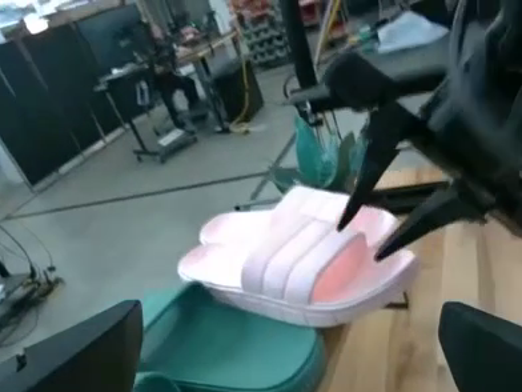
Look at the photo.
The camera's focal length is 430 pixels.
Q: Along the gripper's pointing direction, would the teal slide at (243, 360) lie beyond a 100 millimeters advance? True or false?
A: true
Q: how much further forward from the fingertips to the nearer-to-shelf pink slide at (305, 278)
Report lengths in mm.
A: 225 millimeters
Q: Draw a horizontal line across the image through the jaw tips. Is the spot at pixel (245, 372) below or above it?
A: below
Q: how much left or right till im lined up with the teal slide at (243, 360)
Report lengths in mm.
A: left 20 millimeters
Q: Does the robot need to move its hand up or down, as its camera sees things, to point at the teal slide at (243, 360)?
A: down
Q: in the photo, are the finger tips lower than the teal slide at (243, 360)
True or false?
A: false
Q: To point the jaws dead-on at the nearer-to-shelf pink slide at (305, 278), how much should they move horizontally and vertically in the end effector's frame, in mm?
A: right 31 millimeters / down 90 millimeters
